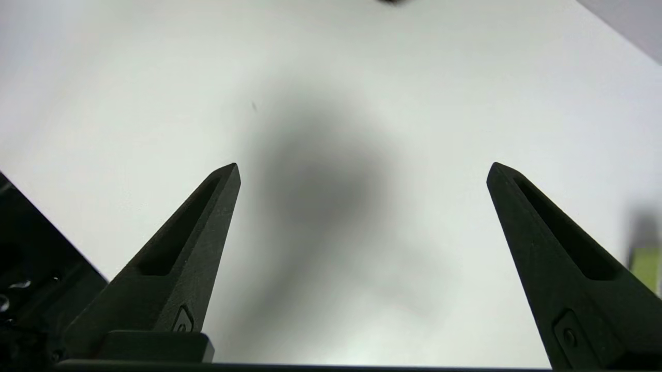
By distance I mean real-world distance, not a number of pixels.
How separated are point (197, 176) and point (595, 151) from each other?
0.442m

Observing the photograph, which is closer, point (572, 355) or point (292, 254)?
point (572, 355)

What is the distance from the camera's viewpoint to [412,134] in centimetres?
36.0

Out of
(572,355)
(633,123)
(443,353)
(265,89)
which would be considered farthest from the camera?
(633,123)

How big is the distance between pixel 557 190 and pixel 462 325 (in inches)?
7.39

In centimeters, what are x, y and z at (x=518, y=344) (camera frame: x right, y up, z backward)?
(17.4, -14.5, -31.4)

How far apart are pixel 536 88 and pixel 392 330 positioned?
0.333 m

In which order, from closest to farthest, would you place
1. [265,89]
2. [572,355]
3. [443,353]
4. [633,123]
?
[572,355], [443,353], [265,89], [633,123]

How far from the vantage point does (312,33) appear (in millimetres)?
377

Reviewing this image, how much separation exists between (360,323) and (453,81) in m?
0.285

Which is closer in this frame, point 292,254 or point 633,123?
point 292,254

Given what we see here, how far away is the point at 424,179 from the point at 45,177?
0.350 metres

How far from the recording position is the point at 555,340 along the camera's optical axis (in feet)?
0.285

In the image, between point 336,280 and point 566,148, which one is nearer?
point 336,280

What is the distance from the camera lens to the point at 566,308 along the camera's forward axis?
8.2 cm

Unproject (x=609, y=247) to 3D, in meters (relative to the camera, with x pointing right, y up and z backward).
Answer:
(0.296, -0.061, -0.358)

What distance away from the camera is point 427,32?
40.4cm

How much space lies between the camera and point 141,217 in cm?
29.5

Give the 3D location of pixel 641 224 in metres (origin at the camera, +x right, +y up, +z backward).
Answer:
(0.343, -0.038, -0.372)

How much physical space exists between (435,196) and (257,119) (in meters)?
0.196

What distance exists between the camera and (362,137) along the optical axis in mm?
349

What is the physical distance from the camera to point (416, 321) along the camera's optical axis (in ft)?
1.002

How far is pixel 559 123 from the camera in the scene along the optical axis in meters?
0.395
